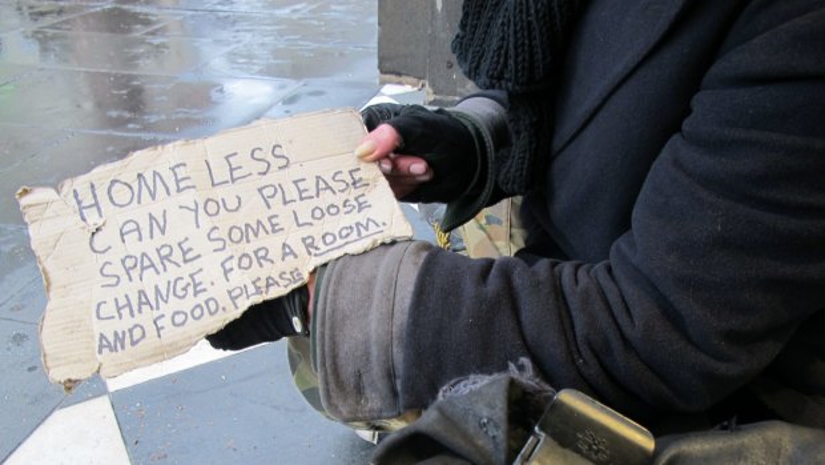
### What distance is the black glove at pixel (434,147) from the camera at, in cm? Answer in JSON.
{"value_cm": 84.1}

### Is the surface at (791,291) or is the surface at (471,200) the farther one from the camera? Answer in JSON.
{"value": "surface at (471,200)"}

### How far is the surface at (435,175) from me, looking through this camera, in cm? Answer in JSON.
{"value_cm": 86.0}

